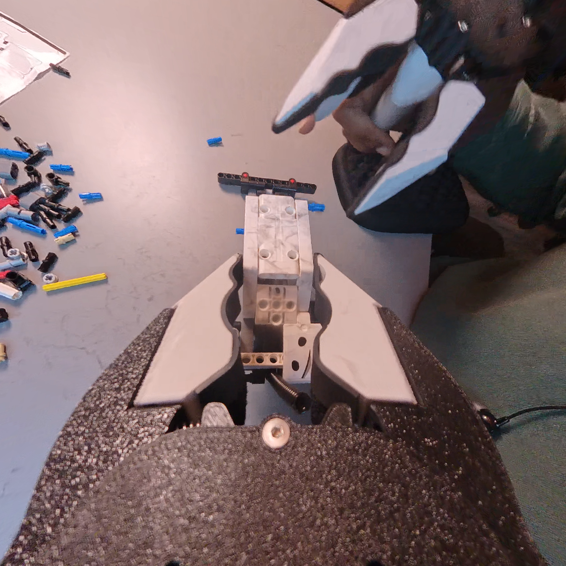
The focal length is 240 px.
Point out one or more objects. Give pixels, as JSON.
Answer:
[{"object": "thin black cable", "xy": [526, 412]}]

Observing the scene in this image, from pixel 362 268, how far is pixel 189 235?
0.179m

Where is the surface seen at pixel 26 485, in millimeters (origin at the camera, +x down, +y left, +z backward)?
(122, 154, -143)

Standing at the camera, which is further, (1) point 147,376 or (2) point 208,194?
(2) point 208,194

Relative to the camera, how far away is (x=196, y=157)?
0.820 feet

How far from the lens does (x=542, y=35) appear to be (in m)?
0.139

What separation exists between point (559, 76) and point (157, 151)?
1.914 metres

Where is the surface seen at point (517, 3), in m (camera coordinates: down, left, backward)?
(-0.157, -0.132, -0.133)

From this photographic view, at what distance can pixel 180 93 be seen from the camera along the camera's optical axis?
27.2 centimetres

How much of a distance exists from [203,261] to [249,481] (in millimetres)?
192

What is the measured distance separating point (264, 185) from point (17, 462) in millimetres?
275

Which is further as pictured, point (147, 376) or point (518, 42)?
point (518, 42)

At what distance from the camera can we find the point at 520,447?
145mm

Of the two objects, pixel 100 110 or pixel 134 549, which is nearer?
pixel 134 549

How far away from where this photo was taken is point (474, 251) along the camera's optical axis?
15.71 inches

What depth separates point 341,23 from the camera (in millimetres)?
124

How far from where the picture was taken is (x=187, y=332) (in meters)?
0.082

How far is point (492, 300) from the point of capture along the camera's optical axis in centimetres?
19.6
